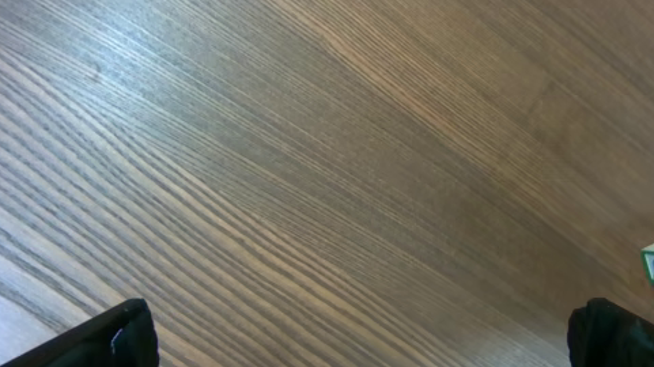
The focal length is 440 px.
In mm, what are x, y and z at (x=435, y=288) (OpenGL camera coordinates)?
(78, -75, -312)

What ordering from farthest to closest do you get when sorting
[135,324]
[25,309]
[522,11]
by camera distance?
[522,11]
[25,309]
[135,324]

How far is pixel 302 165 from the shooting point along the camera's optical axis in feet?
0.982

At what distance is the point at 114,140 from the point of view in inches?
10.96

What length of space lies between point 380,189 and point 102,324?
23.8 centimetres

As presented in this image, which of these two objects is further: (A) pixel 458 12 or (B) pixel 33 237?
(A) pixel 458 12

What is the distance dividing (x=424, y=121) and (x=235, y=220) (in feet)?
0.490

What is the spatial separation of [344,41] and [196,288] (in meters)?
0.192

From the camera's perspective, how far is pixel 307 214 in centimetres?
29.8

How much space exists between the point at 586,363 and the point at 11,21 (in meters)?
0.329

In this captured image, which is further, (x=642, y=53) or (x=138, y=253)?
(x=642, y=53)

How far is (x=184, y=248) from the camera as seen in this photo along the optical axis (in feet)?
0.925

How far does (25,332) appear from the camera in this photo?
264mm

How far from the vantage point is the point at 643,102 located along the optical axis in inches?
14.16

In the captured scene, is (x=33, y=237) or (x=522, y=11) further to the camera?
(x=522, y=11)

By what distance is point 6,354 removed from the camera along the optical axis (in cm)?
26.1

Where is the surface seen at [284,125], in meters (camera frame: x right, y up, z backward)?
(-0.027, 0.039, -0.299)

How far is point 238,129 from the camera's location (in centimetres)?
29.3

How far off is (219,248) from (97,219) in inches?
2.82

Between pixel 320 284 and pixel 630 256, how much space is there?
0.858 ft

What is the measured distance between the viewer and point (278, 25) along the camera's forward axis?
0.302m

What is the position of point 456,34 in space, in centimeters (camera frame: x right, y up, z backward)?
(10.0, 11.5, -32.8)

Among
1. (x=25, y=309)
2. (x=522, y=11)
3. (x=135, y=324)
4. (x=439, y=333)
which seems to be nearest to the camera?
(x=135, y=324)
